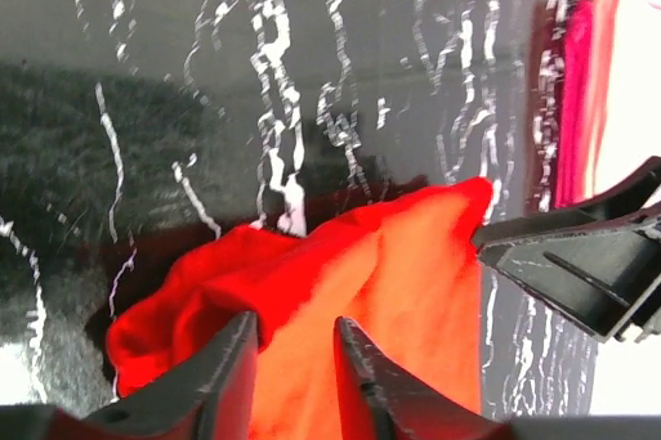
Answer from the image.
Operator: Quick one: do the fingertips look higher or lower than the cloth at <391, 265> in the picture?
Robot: lower
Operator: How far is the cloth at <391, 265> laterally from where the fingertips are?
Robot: 46 mm right
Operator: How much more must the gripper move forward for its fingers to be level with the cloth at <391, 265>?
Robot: 81 mm
